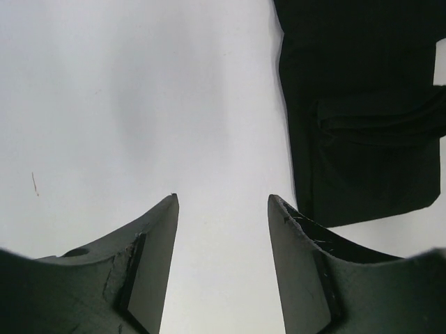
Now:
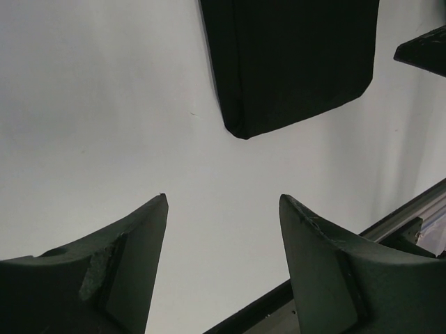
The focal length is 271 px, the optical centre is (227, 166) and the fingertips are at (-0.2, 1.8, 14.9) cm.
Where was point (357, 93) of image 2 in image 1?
[425, 203]
